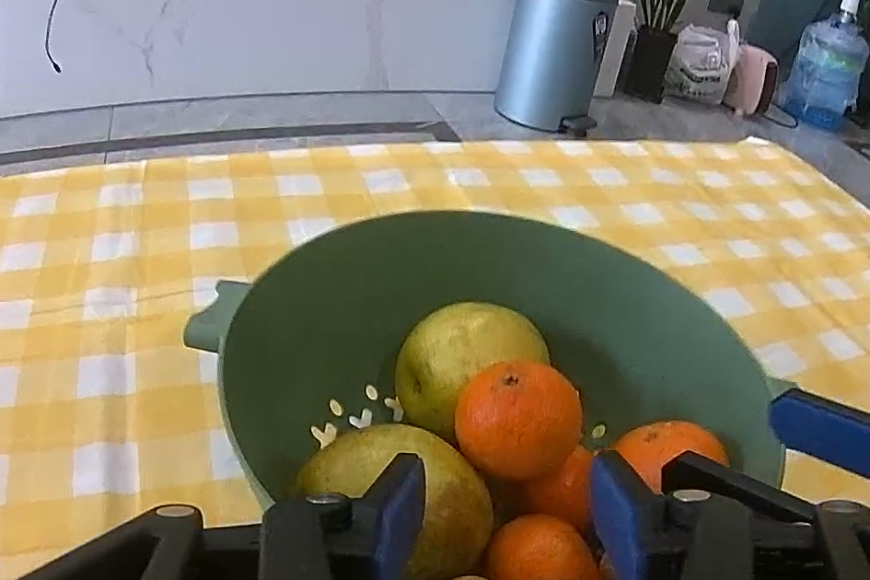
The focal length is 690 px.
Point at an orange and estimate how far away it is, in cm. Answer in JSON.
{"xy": [541, 564], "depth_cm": 21.3}
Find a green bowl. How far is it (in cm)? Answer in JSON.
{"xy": [317, 331], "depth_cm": 26.7}
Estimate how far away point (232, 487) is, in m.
0.253
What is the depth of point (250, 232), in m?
0.393
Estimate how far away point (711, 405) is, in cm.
26.9
